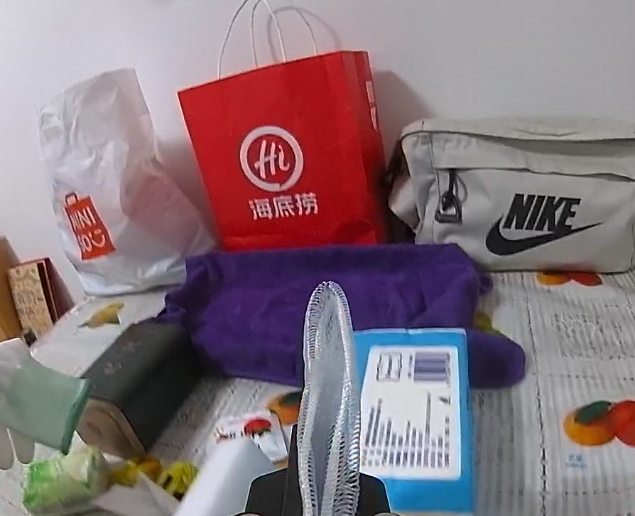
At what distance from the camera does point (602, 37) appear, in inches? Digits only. 18.3
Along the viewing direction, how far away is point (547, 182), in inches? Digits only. 17.6
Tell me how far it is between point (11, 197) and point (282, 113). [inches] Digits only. 30.1
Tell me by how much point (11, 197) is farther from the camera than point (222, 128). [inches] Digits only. 12.2
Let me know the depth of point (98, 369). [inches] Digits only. 13.9
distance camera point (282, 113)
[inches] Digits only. 20.2
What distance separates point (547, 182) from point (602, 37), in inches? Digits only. 10.7
